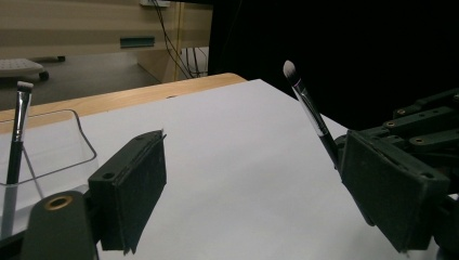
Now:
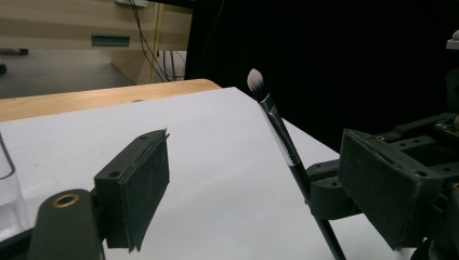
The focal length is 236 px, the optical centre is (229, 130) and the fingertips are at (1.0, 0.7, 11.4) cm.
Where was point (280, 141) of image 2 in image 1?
[312, 117]
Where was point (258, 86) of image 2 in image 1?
[291, 73]
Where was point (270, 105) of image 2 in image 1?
[301, 88]
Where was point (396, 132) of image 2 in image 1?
[417, 105]
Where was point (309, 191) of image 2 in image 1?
[337, 157]
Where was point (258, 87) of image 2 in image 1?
[291, 73]
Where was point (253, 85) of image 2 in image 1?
[288, 72]
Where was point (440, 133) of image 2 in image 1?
[457, 103]
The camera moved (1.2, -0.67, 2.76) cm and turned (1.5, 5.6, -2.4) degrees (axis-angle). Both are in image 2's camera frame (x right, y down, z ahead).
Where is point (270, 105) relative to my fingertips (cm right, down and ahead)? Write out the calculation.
In image 1: (301, 88)
Lens distortion: small
With the camera's turn undone = (301, 88) rotated by (-1.5, -5.6, 2.4) degrees = (278, 98)
Shift in x = 278 - 270 = 8 px, too small to triangulate
Depth ≈ 10.6 cm
Right of the camera = (x - centre x) * depth / focal length = (270 - 229) * 10.6 / 236 = 1.8 cm
Down from the camera = (y - centre y) * depth / focal length = (105 - 130) * 10.6 / 236 = -1.1 cm
Offset = (right, down, depth) - fingertips = (1.8, -1.1, 10.6) - (1.0, 0.7, 11.4) = (0.8, -1.8, -0.8) cm
Would the fingertips close on that exact spot? no
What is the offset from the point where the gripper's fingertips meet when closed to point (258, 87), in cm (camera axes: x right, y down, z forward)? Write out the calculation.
In image 1: (291, 73)
Lens distortion: small, but the parallax is too slight for a reliable depth
Depth ≈ 10.4 cm
Right of the camera = (x - centre x) * depth / focal length = (258 - 229) * 10.4 / 236 = 1.3 cm
Down from the camera = (y - centre y) * depth / focal length = (87 - 130) * 10.4 / 236 = -1.9 cm
Offset = (right, down, depth) - fingertips = (1.3, -1.9, 10.4) - (1.0, 0.7, 11.4) = (0.3, -2.6, -1.0) cm
Would the fingertips close on that exact spot? no
